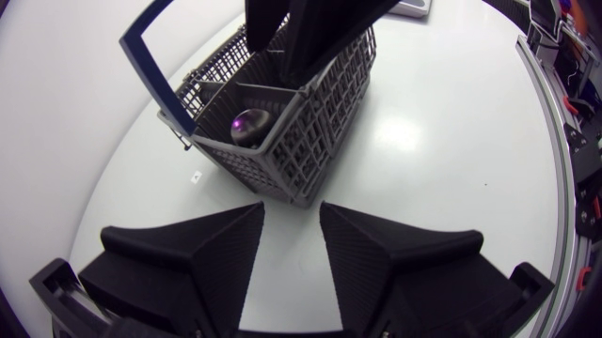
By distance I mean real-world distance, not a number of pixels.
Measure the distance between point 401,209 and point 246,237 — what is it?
6.36 inches

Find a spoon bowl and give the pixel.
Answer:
(250, 122)

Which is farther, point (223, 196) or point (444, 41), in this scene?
point (444, 41)

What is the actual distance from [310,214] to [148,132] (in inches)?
16.24

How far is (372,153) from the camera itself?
224 mm

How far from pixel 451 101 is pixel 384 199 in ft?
0.56

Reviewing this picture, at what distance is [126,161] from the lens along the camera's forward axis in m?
0.38

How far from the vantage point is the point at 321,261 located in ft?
0.59

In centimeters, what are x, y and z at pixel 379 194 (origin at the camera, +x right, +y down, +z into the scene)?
(8.7, 4.2, 19.8)

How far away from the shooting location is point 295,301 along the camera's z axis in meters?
0.17

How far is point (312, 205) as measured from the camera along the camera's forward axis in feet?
0.70

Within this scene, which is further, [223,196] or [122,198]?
[122,198]

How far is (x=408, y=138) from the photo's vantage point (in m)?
0.22

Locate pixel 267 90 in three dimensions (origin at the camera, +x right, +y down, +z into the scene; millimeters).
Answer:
(-19, -49, 161)

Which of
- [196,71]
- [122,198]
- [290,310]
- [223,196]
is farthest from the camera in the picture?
[122,198]

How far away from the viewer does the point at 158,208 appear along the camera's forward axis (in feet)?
0.91

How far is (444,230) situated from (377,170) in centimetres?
9.6

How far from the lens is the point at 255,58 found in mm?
183
